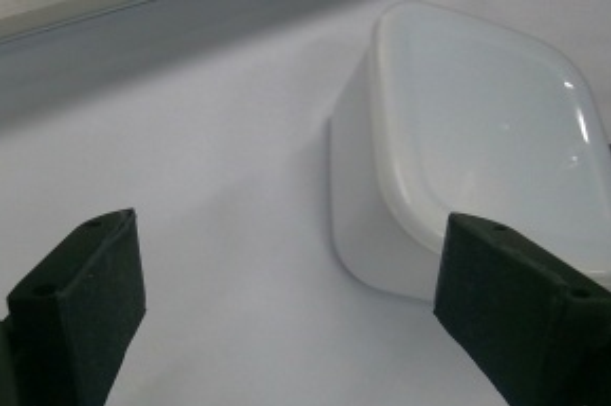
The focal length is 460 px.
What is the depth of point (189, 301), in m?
0.184
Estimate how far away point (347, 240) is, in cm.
20.3
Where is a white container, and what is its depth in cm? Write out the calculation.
Position in the image: (470, 136)
Edges: (333, 157), (603, 137)
Span in the image = √((603 - 333)² + (157 - 137)²) = 271 px
True span ≈ 12.1 cm
Depth = focal length · true span / span in the image = 460 · 12.1 / 271 = 20.5 cm
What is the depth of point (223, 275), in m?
0.193
